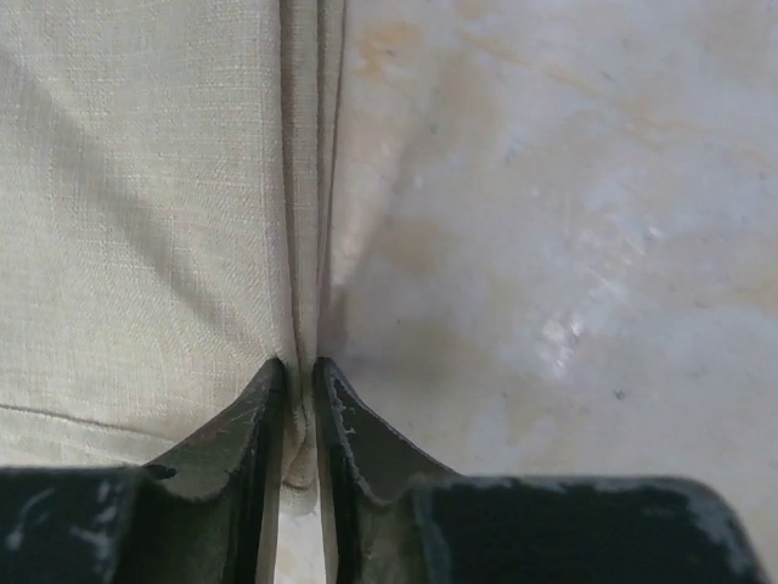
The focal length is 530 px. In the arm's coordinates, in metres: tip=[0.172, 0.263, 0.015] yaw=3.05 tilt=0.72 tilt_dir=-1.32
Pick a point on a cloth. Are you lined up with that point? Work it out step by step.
Cloth: at (65, 151)
Going straight down, the gripper lands at: (300, 367)
Error right in the image ≈ -0.072 m
Error up in the image ≈ 0.060 m
Image right, in the arm's axes = (cos(yaw), sin(yaw)) = (cos(3.05), sin(3.05)) = (-0.996, 0.091)
Image up, in the arm's axes = (-sin(yaw), cos(yaw)) = (-0.091, -0.996)
Move = error right · image right + error up · image up = -0.072 · (-0.996, 0.091) + 0.060 · (-0.091, -0.996) = (0.066, -0.066) m
Target = tip + move = (0.172, 0.263) + (0.066, -0.066) = (0.238, 0.197) m
Length of the move = √(0.066² + (-0.066)²) = 0.093 m
Lined up (within 0.02 m)? 0.093 ≥ 0.02, so no
